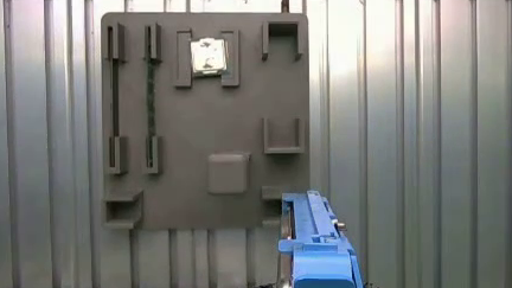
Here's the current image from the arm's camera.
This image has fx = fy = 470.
The physical width of the grey fixture plate comes out to 20.2 centimetres.
In this photo, of the ribbed table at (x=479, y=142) and the disk, the more distant one is the ribbed table.
Seen from the camera, the grey fixture plate lies at a depth of 46.8 centimetres.
